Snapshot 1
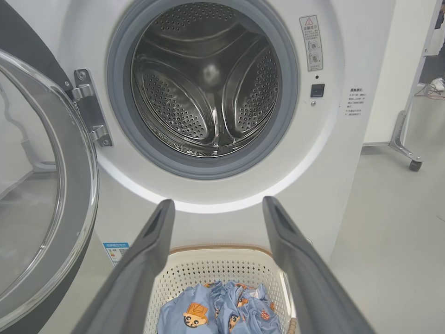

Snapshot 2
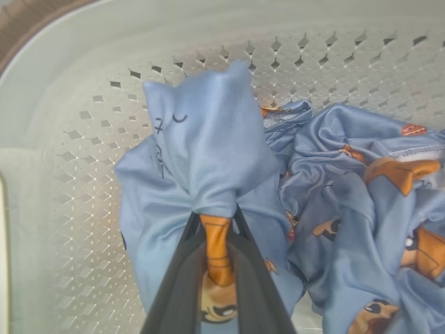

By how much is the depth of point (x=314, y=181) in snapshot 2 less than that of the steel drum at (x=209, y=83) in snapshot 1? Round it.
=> 11 in.
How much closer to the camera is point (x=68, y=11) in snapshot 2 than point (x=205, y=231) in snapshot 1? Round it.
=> 18 in.
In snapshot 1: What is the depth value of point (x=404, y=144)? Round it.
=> 51 in.
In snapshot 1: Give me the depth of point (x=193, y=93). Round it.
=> 18 in.
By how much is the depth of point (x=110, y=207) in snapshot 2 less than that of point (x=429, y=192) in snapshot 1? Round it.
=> 29 in.
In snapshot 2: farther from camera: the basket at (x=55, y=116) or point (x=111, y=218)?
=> Point (x=111, y=218).
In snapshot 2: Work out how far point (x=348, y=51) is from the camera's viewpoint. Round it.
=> 4 in.
